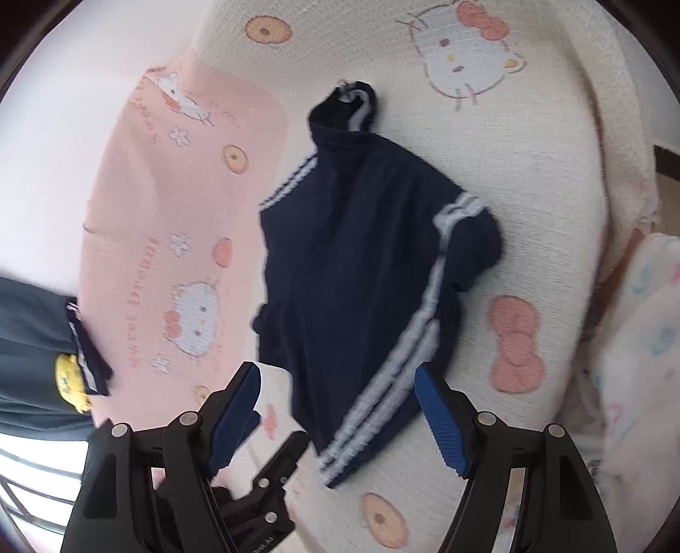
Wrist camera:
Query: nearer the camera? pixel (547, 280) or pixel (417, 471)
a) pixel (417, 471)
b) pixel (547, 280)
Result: b)
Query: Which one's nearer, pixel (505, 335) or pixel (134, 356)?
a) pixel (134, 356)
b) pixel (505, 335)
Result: b)
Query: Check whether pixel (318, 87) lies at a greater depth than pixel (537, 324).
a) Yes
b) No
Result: a)
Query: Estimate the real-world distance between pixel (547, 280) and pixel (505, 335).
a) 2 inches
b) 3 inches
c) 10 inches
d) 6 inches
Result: a)
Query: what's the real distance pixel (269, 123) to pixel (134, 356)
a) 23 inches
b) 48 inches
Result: a)
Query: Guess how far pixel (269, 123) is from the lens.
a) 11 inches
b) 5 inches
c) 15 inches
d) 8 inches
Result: c)
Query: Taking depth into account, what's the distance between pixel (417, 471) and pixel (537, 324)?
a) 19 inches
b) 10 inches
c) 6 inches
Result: c)
